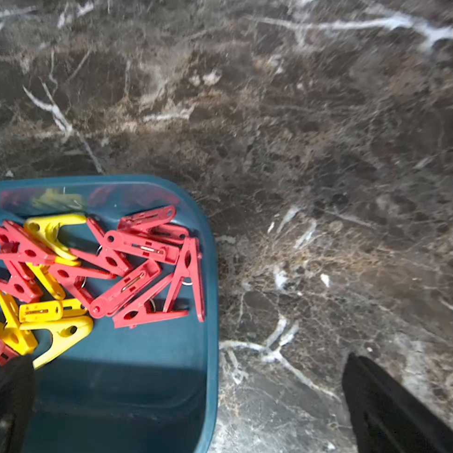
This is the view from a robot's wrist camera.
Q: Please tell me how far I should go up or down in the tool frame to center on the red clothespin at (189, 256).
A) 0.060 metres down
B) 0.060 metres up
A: A) 0.060 metres down
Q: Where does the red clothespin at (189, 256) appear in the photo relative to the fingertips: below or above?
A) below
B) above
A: B) above
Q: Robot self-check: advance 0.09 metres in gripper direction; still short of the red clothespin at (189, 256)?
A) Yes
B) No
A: A) Yes
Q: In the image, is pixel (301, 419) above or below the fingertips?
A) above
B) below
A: B) below
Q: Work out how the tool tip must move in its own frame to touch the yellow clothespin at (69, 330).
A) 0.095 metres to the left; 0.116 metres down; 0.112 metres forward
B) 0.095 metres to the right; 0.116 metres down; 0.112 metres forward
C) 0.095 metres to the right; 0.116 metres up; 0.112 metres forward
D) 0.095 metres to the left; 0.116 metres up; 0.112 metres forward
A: A) 0.095 metres to the left; 0.116 metres down; 0.112 metres forward
